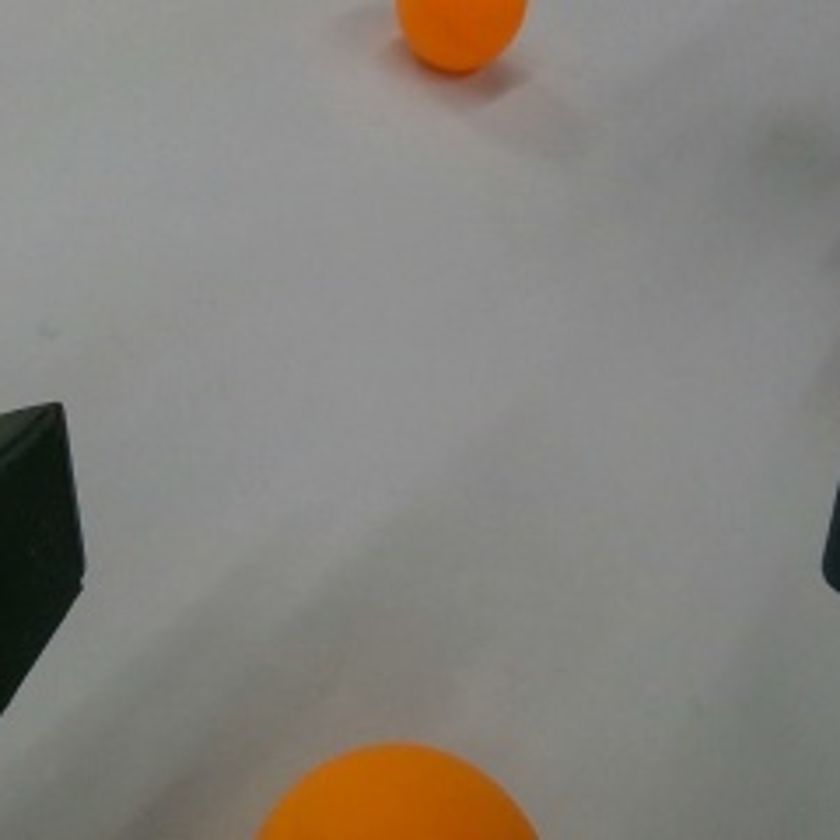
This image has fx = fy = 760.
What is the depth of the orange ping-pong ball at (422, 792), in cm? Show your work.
Actual size ≈ 2.7 cm
Endpoints: (288, 792), (505, 792)
Apparent size = 505 − 288 = 217 px
Depth = focal length × actual size ÷ apparent size = 760 × 2.7 ÷ 217 = 9.5 cm
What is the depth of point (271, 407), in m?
0.158
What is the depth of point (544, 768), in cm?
12.7
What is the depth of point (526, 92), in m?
0.244
